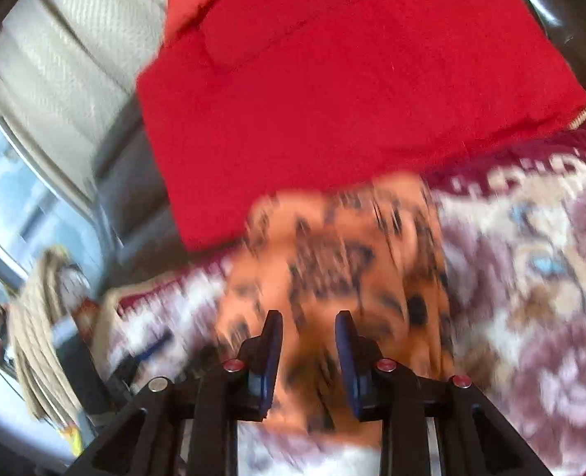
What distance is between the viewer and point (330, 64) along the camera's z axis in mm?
330

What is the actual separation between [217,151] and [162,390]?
17.69 inches

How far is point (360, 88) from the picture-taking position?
32.7 centimetres

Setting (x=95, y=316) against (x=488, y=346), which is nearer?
(x=488, y=346)

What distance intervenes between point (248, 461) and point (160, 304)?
0.429 metres

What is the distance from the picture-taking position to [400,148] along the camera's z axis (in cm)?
33.0

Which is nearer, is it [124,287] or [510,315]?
[510,315]

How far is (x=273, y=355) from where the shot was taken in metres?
0.089

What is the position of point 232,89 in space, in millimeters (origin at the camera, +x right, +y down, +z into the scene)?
(-113, -274, 400)

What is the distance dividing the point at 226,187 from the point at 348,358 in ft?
1.401

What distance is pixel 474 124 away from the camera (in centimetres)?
27.2

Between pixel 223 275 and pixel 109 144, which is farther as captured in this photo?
pixel 109 144

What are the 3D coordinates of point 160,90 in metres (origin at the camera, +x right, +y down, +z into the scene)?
(-0.302, -0.337, 0.446)

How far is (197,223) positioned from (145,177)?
26.2 cm

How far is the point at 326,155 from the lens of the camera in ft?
1.241

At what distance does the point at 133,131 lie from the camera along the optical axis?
0.587m

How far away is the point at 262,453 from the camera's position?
0.189 meters
